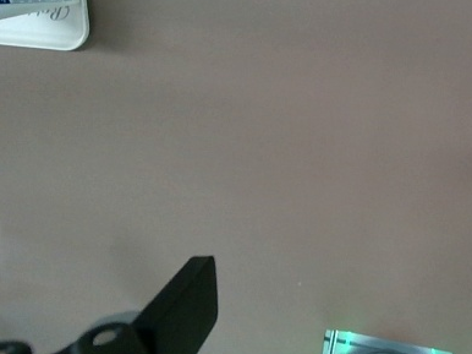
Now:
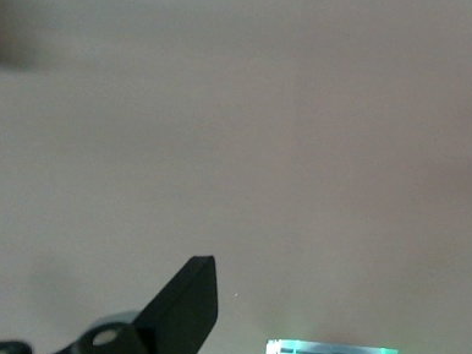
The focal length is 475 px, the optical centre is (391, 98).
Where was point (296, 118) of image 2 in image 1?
[377, 119]
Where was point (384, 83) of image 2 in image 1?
[469, 91]
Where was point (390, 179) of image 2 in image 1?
[464, 186]
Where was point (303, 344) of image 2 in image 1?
[358, 337]
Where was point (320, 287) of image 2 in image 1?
[383, 284]
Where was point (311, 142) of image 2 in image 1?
[389, 144]
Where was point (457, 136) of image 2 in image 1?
out of view
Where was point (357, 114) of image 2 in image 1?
[438, 120]
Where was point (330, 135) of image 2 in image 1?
[409, 138]
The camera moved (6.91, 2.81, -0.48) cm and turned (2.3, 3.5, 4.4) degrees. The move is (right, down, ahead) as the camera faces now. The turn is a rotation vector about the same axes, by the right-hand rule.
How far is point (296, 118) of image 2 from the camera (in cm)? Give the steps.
In image 1: (377, 119)
Lens distortion: small
Without the rotation = (377, 119) rotated by (-2.3, -3.5, -4.4) degrees = (350, 140)
Disparity in x = 350 - 296 = 54 px
Pixels from centre = 350 - 391 = -41 px
Depth = (focal length × move right - pixels from centre × move ahead) / disparity = (475 × 6.91 - (-41) × (-0.48)) / 54 = (3282.25 - 19.68) / 54 = 3262.57 / 54 = 60.4 cm
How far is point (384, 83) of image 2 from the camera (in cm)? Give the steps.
In image 1: (469, 91)
Lens distortion: small
Without the rotation = (469, 91) rotated by (-2.3, -3.5, -4.4) degrees = (439, 105)
Disparity in x = 439 - 384 = 55 px
Pixels from centre = 439 - 391 = 48 px
Depth = (focal length × move right - pixels from centre × move ahead) / disparity = (475 × 6.91 - 48 × (-0.48)) / 55 = (3282.25 - (-23.04)) / 55 = 3305.29 / 55 = 60.1 cm
